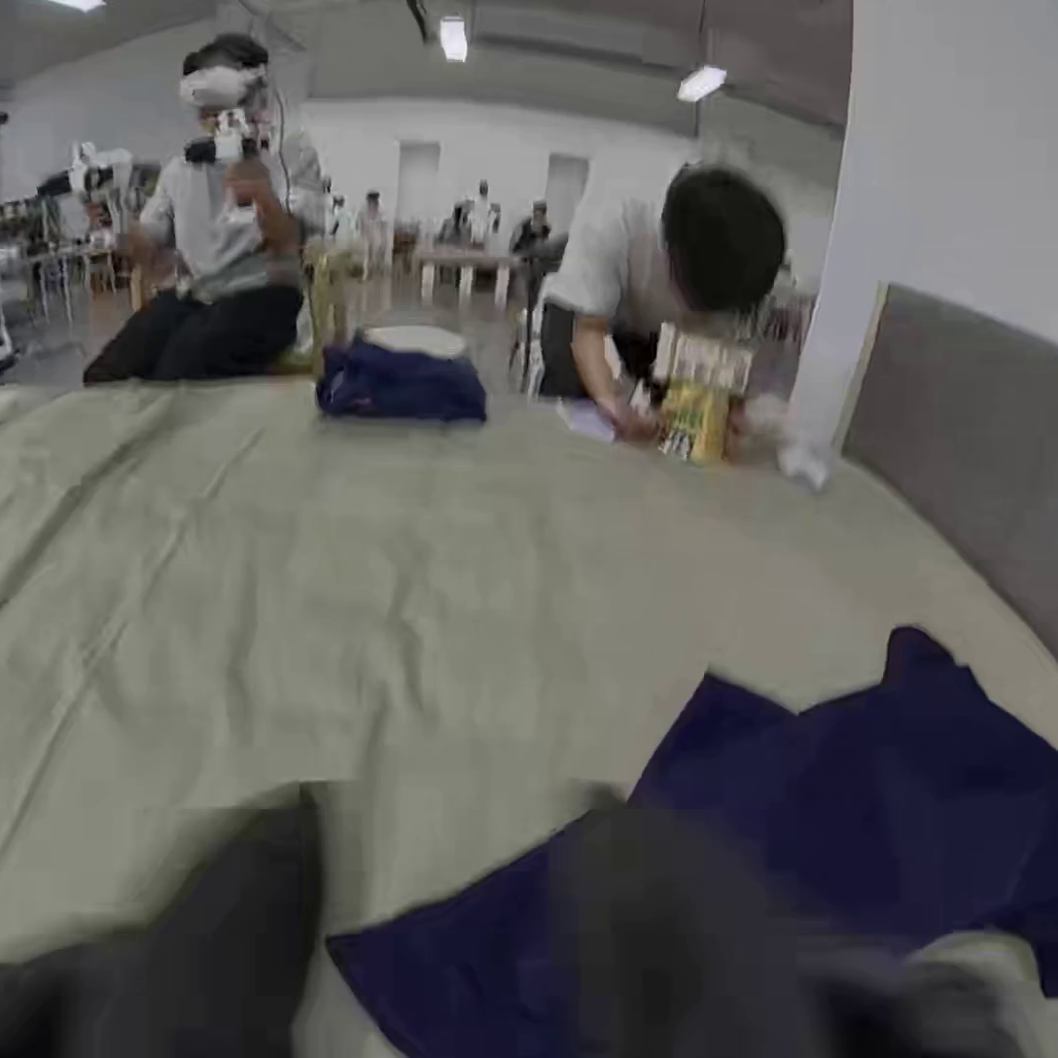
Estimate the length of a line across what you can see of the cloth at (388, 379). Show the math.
True span ≈ 24.9 cm
Edges: (321, 375), (482, 386)
Span in pixels = √((482 - 321)² + (386 - 375)²) = 161 px
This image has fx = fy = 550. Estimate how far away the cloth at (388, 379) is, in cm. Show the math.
Depth = focal length · true span / span in pixels = 550 · 24.9 / 161 = 85.1 cm
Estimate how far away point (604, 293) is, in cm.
92.2
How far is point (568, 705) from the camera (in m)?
0.382
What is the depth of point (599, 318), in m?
0.953
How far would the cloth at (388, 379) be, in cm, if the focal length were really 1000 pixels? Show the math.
Depth = focal length · true span / span in pixels = 1000 · 24.9 / 161 = 154.7 cm
